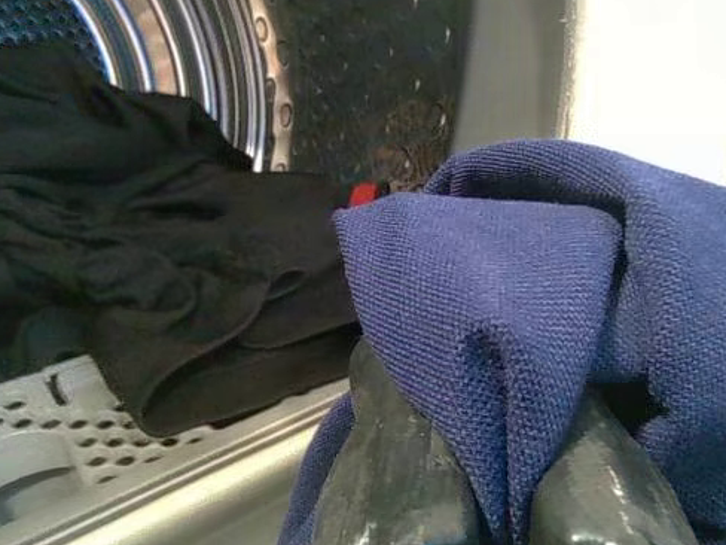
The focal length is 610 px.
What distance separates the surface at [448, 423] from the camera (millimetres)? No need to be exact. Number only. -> 61
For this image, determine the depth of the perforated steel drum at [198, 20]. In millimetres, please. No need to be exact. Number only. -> 642
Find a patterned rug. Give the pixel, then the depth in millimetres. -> no patterned rug visible
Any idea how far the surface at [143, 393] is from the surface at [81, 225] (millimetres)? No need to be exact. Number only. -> 72
